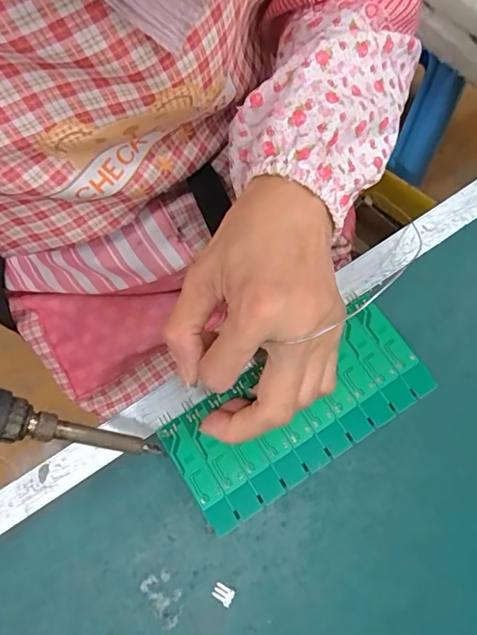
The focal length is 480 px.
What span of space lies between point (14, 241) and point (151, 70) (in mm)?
155

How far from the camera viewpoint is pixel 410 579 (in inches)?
9.68

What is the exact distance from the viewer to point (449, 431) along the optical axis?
26.6 cm

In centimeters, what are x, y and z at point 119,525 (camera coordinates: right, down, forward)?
(-6.2, 10.9, 25.4)

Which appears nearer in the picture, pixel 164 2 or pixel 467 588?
pixel 164 2

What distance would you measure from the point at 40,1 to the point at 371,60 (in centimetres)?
17.1

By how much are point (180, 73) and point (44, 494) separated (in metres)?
0.226

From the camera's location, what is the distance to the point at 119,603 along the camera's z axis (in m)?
0.246

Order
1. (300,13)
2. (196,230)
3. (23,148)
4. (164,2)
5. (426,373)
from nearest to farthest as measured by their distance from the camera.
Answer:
(164,2)
(23,148)
(426,373)
(300,13)
(196,230)

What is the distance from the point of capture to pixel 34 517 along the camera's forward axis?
9.89 inches

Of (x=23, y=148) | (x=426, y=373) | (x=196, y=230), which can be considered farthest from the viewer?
(x=196, y=230)

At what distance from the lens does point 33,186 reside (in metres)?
0.259

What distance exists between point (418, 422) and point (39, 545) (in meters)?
0.211

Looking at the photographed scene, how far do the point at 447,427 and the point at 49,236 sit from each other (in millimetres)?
270

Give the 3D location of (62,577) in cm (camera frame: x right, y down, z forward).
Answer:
(-9.0, 13.3, 24.7)

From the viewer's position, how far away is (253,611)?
244 mm

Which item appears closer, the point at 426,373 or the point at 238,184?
the point at 426,373

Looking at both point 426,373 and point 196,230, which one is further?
point 196,230

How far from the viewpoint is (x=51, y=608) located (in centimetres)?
24.5

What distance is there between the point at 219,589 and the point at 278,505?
50 mm

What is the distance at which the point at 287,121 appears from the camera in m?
0.245

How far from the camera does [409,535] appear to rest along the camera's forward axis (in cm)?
25.0

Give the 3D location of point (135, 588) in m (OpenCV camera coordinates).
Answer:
(-0.053, 0.138, 0.248)
